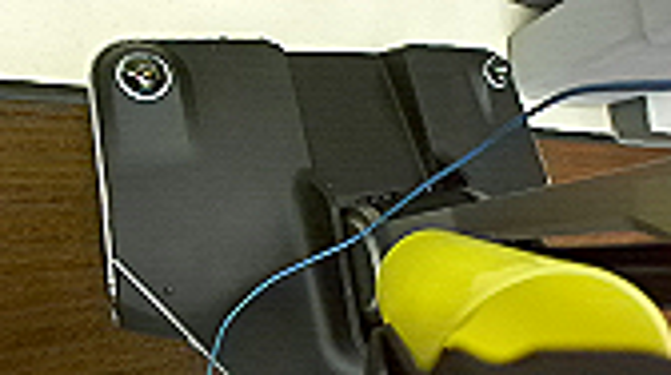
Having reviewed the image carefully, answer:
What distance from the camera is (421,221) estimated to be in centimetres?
31.2

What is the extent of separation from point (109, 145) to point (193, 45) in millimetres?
153

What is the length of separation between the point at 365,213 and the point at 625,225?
0.730 feet

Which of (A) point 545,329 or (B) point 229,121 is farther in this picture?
(B) point 229,121

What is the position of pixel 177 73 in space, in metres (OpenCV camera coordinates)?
(-0.181, -0.131, 0.416)

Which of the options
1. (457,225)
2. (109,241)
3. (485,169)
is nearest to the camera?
(457,225)

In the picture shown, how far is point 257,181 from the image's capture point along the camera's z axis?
1.375ft

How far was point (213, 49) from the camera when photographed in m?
0.442

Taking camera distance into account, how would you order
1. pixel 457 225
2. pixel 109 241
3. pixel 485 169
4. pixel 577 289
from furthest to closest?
pixel 485 169
pixel 109 241
pixel 457 225
pixel 577 289

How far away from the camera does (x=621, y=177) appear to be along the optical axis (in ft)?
0.588

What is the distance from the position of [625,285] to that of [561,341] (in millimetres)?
43

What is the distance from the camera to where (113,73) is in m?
0.385

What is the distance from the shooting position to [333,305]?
38.8 cm

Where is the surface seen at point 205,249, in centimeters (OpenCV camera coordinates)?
(-13.7, 6.5, 38.3)

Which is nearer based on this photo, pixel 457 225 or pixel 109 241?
pixel 457 225

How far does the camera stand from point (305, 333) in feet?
1.272

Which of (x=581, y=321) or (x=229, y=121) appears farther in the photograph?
(x=229, y=121)

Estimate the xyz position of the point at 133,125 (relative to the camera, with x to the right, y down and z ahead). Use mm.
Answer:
(-216, -67, 388)

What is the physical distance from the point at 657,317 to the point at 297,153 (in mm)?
368

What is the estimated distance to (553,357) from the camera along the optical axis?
75 mm

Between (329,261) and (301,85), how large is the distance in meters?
0.263

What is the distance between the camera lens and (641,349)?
108 mm

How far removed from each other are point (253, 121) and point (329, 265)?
0.194 meters
